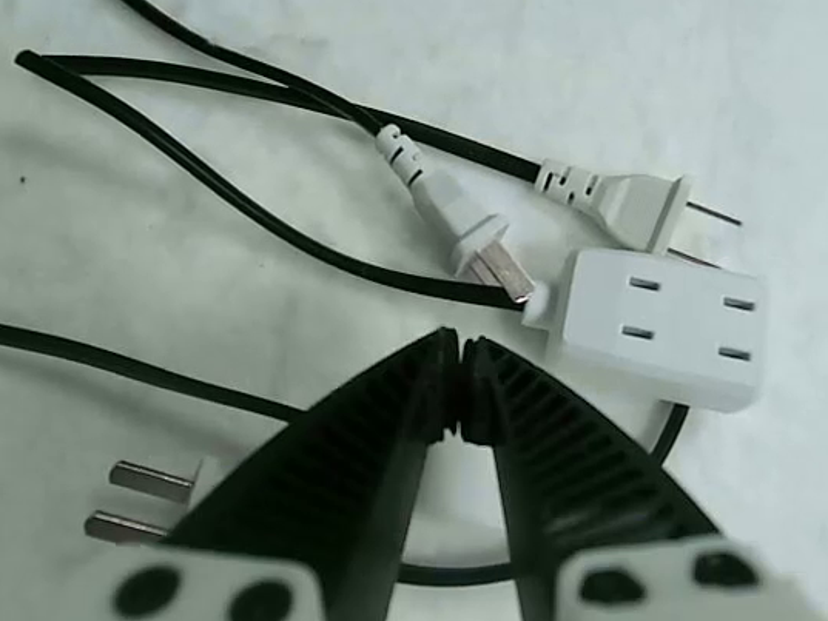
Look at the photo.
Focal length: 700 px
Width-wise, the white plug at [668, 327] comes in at 3 cm.
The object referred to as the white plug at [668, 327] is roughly 5 cm long.
